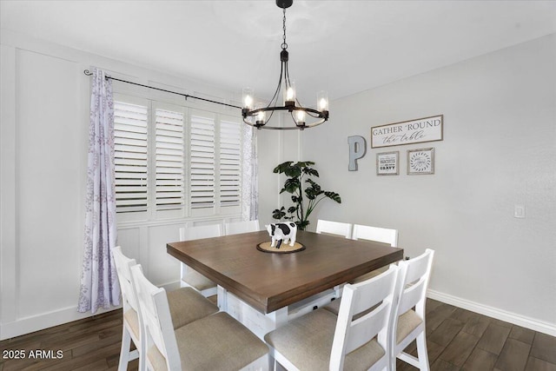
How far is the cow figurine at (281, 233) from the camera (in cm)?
193.1
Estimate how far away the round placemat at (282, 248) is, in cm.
192.5
